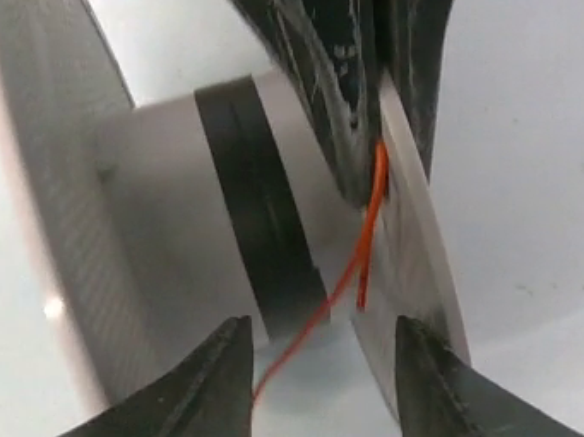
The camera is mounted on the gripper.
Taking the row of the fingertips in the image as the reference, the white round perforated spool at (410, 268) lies above it.
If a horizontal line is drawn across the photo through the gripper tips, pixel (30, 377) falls below it.
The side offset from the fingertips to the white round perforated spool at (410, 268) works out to 1.7 cm right.
